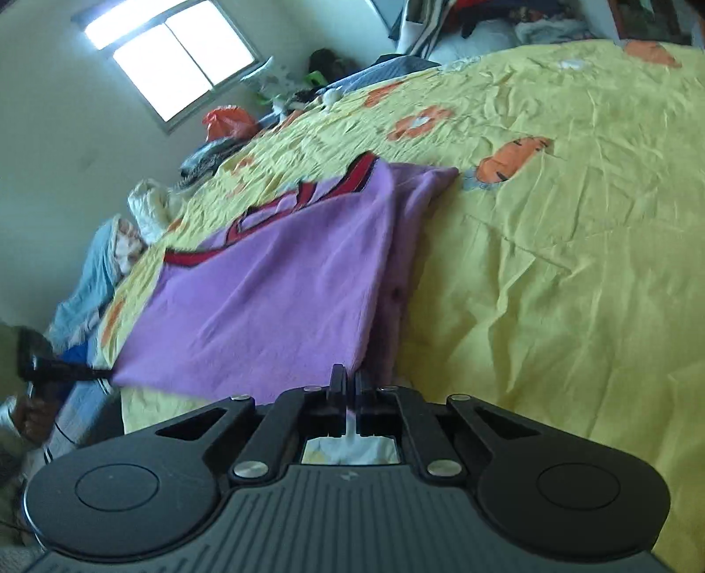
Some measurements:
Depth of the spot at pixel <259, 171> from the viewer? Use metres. Its depth is about 0.691 m.
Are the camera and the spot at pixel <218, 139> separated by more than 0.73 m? yep
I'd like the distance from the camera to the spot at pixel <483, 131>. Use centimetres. 30.1 cm or so.
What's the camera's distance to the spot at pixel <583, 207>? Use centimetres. 16.9 cm or so.
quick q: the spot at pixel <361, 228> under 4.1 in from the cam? nope
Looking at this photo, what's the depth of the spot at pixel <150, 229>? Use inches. Somewhere near 38.5 in.
